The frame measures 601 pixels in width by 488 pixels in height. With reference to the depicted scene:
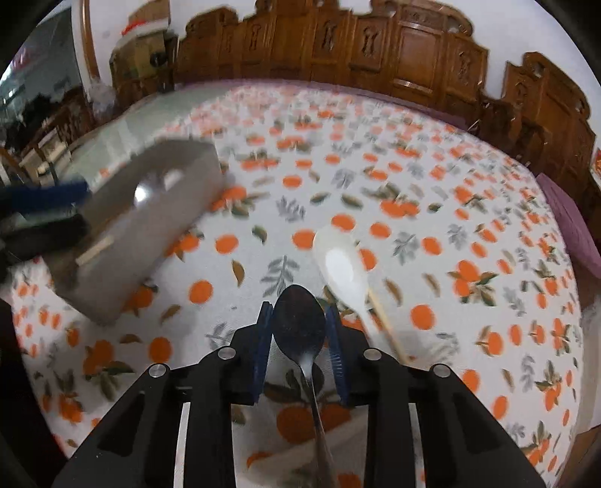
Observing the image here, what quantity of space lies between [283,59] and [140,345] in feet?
4.711

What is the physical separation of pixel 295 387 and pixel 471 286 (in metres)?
0.169

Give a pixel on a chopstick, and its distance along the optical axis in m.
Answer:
(387, 323), 0.150 m

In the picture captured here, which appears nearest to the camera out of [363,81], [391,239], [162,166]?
[391,239]

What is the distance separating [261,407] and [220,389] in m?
0.078

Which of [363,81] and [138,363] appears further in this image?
[363,81]

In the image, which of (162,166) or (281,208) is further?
(162,166)

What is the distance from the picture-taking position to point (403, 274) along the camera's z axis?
0.173m

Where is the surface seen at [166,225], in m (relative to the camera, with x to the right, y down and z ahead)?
(-0.116, -0.024, 0.178)

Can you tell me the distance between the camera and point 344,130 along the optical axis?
0.331 metres

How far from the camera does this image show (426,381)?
0.209 ft

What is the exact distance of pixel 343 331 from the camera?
0.315 ft

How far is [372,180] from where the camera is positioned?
24.7 centimetres

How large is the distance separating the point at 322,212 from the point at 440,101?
1074mm

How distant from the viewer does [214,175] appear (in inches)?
8.35

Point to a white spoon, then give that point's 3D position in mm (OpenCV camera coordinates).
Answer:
(340, 263), at (30, 7, 169)

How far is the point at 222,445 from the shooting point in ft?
0.133

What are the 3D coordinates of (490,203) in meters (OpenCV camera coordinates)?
(0.264, -0.069, 0.234)

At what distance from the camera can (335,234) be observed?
0.195 m
